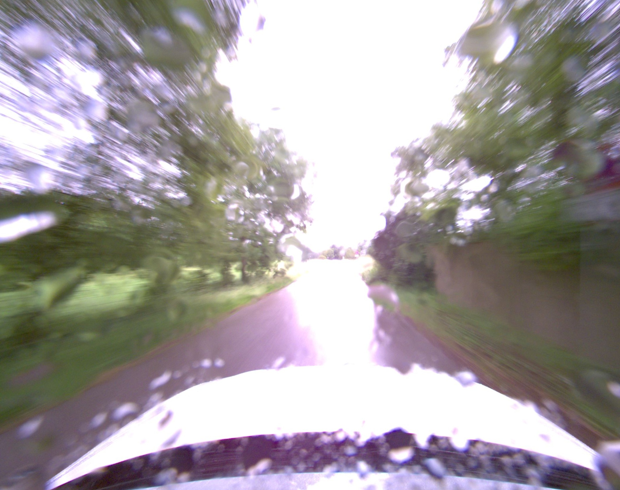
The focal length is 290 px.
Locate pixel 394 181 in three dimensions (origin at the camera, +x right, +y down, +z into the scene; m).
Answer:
(2.33, -1.71, 7.73)

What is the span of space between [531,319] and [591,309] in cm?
148

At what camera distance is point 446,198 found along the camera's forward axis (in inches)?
377

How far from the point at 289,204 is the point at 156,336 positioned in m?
13.6

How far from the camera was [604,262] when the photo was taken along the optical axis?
3.43m

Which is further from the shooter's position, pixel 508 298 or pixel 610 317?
pixel 508 298

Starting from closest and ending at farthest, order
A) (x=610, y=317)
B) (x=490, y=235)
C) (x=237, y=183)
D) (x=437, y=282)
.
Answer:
(x=610, y=317)
(x=490, y=235)
(x=237, y=183)
(x=437, y=282)

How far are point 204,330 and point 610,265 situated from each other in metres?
7.28

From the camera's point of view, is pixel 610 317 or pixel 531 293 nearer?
pixel 610 317

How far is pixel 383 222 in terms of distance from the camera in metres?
13.0

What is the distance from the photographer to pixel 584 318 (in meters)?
3.99

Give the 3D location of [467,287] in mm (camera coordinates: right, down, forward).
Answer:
(4574, 1213, 7954)

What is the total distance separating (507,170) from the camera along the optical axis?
22.3 ft

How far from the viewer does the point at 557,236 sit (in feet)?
15.3

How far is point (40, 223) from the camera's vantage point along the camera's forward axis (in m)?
7.62

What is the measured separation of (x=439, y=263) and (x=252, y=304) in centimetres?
690

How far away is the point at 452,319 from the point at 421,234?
7.41 metres

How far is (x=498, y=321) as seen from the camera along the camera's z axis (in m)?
6.31

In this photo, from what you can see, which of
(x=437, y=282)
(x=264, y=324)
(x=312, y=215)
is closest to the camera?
(x=264, y=324)

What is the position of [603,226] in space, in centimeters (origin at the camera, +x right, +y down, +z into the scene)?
(530, -32, 481)

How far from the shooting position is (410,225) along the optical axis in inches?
525

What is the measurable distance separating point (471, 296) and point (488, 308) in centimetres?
100

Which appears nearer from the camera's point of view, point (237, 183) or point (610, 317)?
point (610, 317)
